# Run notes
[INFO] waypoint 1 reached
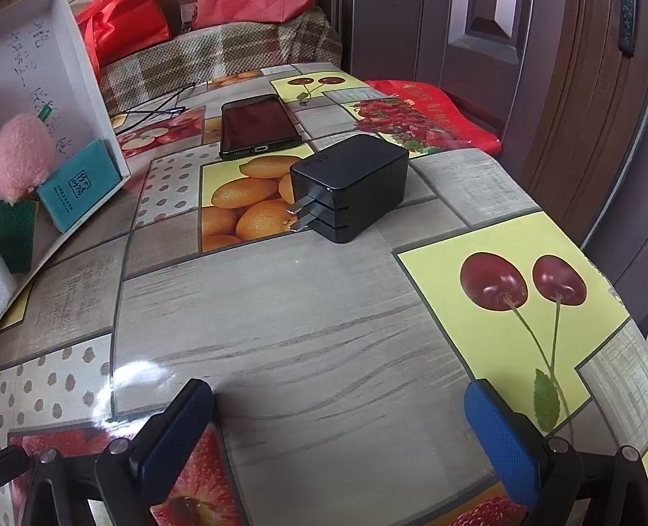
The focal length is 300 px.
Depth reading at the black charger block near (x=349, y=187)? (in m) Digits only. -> 0.141
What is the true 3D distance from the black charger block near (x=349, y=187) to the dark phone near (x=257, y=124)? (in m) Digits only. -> 0.185
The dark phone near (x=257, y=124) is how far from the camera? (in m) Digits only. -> 0.273
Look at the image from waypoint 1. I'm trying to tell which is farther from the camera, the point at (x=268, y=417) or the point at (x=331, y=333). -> point at (x=331, y=333)
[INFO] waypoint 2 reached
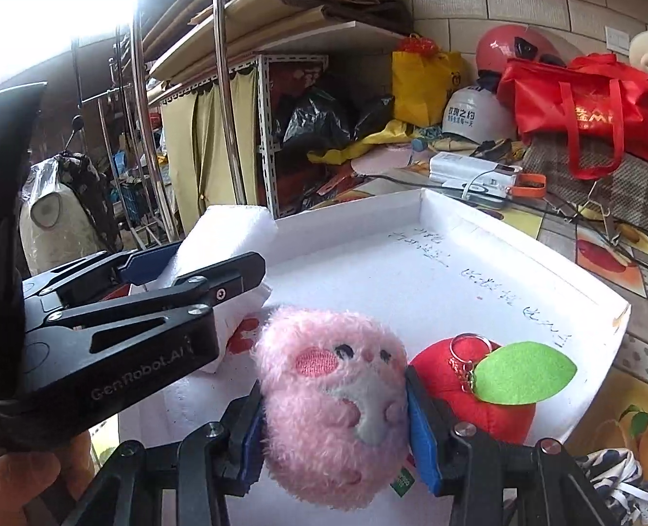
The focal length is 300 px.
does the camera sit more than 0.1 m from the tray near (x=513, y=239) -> yes
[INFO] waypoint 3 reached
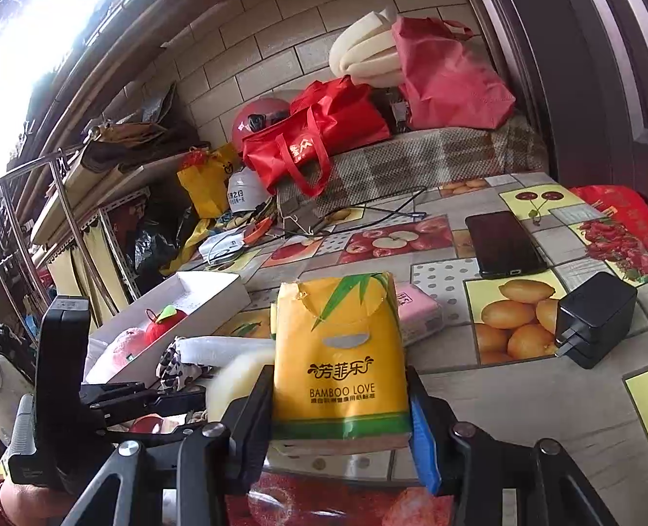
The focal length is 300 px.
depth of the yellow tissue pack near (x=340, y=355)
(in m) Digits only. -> 0.105
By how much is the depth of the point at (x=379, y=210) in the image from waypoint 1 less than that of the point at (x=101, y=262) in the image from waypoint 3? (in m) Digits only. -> 0.870
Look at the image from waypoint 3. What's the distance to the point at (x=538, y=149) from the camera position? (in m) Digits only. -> 0.523
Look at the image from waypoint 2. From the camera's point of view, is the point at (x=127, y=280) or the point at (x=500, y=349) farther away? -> point at (x=127, y=280)
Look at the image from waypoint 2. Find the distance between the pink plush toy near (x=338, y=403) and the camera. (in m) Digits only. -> 0.082
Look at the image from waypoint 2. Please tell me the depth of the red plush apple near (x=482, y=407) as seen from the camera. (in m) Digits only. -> 0.088
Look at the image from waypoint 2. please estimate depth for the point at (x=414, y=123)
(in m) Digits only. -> 0.744
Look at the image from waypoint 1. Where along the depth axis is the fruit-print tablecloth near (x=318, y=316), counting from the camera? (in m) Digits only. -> 0.131
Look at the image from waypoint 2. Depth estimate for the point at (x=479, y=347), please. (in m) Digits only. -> 0.108
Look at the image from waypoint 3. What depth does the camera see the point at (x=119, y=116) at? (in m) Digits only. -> 1.230
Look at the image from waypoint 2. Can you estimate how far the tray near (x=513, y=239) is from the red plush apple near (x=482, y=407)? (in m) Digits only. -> 0.184
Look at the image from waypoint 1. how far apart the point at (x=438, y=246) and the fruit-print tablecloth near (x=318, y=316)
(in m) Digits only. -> 0.076
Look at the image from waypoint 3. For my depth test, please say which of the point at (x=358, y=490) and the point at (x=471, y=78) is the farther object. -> point at (x=471, y=78)
